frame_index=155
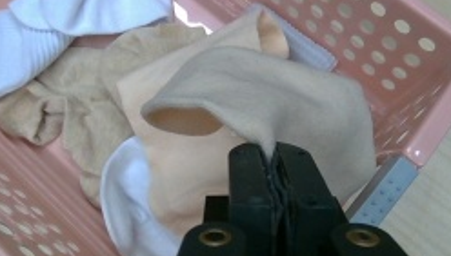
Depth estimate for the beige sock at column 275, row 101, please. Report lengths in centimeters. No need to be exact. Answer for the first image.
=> 13 cm.
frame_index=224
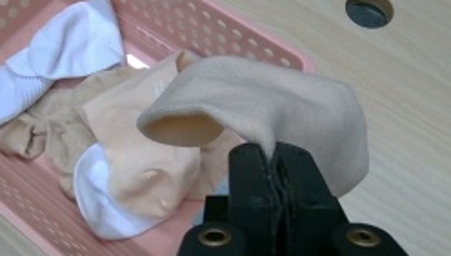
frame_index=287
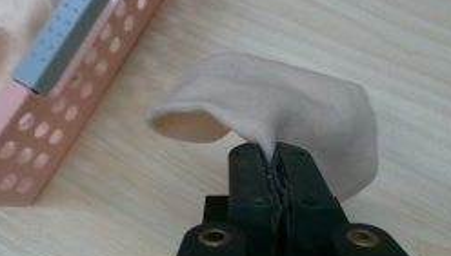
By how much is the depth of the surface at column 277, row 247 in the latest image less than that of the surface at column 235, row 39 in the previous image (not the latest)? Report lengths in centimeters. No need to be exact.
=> 24 cm.
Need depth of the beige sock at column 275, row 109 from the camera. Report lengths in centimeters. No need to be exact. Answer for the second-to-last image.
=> 13 cm.
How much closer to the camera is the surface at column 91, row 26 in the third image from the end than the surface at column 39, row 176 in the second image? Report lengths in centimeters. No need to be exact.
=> 8 cm.
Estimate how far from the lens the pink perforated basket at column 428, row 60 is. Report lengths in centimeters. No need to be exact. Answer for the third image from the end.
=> 20 cm.
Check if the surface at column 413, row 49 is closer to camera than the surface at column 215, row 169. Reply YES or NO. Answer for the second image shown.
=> NO.
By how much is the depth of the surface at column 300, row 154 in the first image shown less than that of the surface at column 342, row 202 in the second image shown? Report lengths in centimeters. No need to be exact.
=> 22 cm.
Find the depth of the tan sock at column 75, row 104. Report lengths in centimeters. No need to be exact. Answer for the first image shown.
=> 25 cm.
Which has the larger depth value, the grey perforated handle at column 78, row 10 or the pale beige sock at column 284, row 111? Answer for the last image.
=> The grey perforated handle.
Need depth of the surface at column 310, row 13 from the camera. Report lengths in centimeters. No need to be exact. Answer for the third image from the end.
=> 24 cm.
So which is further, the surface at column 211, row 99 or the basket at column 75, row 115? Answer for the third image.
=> The basket at column 75, row 115.
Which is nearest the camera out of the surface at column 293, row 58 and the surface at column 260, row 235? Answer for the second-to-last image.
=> The surface at column 260, row 235.
